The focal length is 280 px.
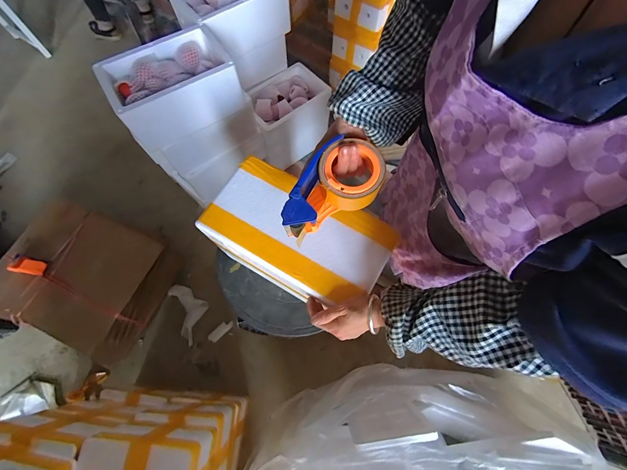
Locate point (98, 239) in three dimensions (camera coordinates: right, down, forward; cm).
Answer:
(-80.7, 1.7, 106.2)

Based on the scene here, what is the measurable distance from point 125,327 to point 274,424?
1.947 feet

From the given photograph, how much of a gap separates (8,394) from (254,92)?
1484 millimetres

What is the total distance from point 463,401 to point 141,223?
1273mm

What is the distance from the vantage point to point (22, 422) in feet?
2.017

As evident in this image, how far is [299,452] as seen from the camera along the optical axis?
2.085ft

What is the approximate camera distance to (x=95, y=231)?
105.1 cm

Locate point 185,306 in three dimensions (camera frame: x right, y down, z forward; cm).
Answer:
(-49.8, 27.8, 110.0)

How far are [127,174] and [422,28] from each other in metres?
1.495

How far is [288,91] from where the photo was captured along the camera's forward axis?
3.984 ft

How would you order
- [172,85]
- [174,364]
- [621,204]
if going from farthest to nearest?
[174,364] → [172,85] → [621,204]

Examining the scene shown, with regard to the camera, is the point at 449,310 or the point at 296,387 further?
the point at 296,387

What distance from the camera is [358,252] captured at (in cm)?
48.3

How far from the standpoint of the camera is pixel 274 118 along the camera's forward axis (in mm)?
1159

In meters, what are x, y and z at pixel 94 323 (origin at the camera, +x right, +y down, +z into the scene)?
(-0.704, 0.283, 0.910)

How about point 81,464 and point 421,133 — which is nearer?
point 421,133

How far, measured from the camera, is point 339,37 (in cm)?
136.0

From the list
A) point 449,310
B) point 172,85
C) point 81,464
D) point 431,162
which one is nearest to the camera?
point 449,310

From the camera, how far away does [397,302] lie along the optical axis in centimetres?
38.4

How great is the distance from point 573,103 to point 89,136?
6.448ft

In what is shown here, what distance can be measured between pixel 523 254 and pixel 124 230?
1261mm

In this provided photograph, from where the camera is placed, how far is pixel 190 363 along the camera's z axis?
3.369 ft

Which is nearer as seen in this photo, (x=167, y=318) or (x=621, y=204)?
(x=621, y=204)
